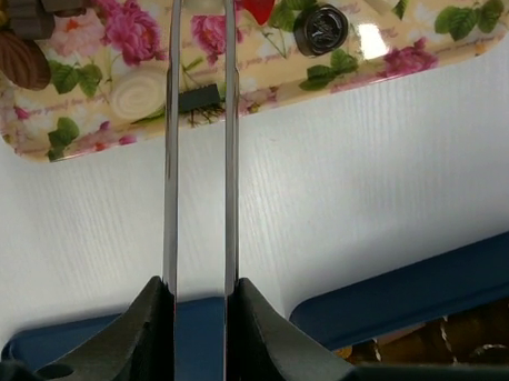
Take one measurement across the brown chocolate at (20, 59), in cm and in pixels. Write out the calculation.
True size ≈ 2.4 cm
Opposite edges: (5, 75), (36, 45)
Size in pixels = √((36 - 5)² + (75 - 45)²) = 43 px
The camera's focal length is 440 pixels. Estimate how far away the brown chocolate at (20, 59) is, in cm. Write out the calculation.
Depth = focal length × true size / size in pixels = 440 × 2.4 / 43 = 24.6 cm
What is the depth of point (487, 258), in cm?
27.5
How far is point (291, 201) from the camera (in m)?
0.285
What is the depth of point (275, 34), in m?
0.246
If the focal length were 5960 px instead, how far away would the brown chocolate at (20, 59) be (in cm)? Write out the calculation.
Depth = focal length × true size / size in pixels = 5960 × 2.4 / 43 = 332.7 cm
